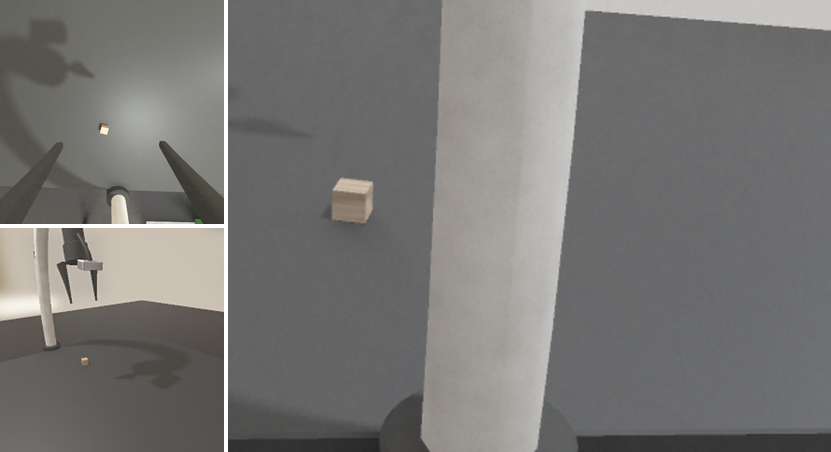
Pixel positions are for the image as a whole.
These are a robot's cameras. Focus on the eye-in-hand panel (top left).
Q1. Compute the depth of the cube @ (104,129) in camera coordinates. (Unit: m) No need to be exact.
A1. approx. 0.37 m

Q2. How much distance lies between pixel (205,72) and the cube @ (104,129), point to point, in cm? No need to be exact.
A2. approx. 37 cm

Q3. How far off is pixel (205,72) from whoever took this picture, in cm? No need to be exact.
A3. approx. 36 cm

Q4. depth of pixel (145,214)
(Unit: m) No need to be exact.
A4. approx. 1.27 m

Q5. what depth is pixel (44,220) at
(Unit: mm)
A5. approx. 1254 mm

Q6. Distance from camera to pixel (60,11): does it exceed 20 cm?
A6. yes

